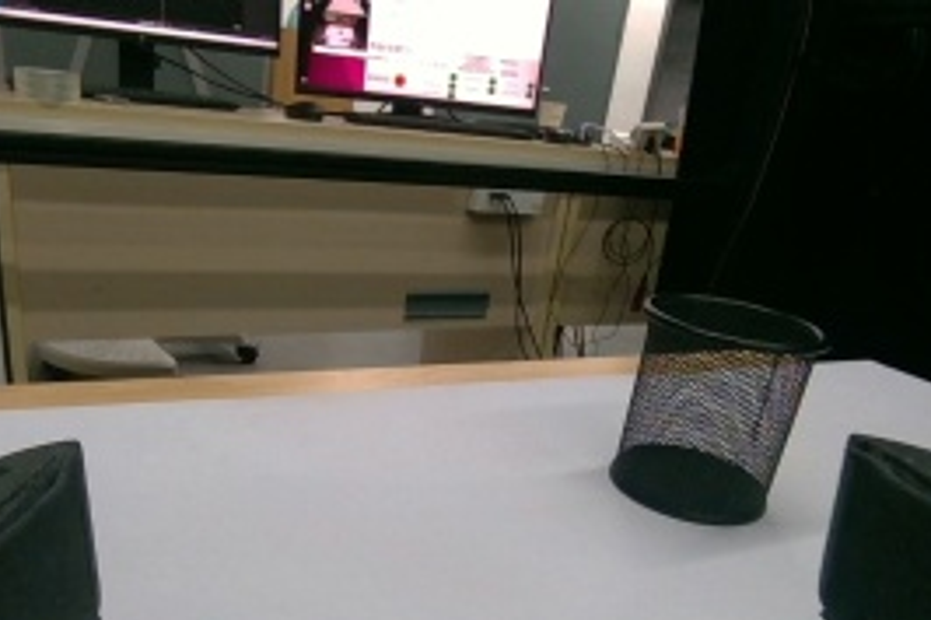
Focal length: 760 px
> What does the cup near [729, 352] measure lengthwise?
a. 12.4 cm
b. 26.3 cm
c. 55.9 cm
a
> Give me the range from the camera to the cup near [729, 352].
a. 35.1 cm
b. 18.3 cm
a
